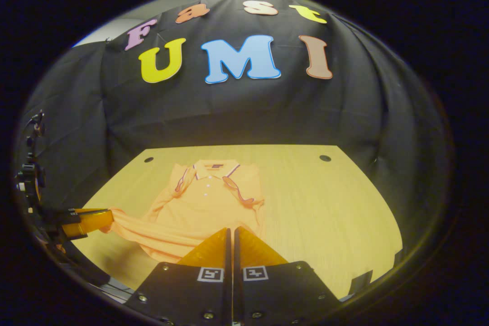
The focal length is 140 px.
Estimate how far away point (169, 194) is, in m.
0.398
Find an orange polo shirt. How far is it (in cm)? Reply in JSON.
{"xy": [209, 200], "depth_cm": 38.9}
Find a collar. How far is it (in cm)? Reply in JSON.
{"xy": [203, 165], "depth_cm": 53.8}
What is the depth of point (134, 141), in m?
0.797
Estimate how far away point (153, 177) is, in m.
0.510
